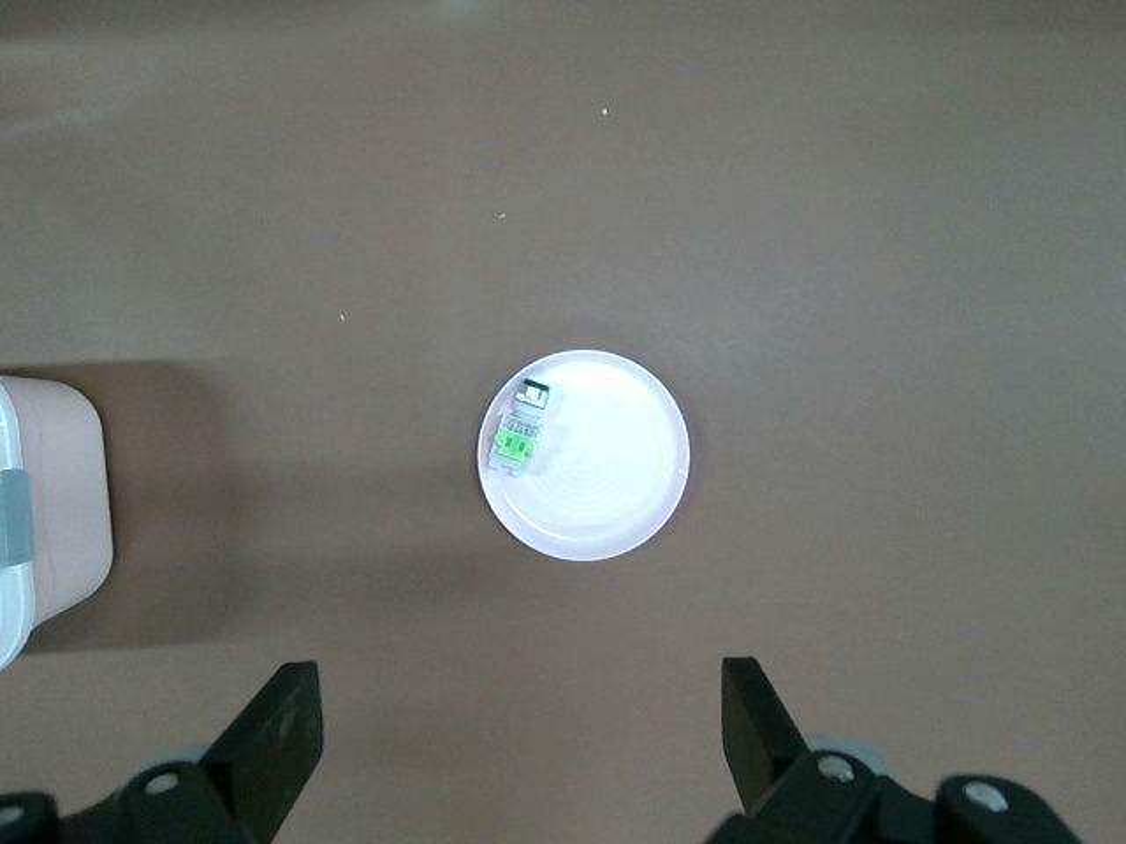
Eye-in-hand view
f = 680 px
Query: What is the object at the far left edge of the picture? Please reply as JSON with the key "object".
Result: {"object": "plastic container with a clip-on lid"}
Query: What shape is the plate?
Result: The plate is round.
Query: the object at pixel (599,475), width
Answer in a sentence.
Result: From the image, the width of the object at pixel (599,475) is estimated at 7.3 in.
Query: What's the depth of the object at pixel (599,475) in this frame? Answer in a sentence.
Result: Along the camera's viewing axis, the object at pixel (599,475) is 23.9 in out.
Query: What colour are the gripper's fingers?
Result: Black
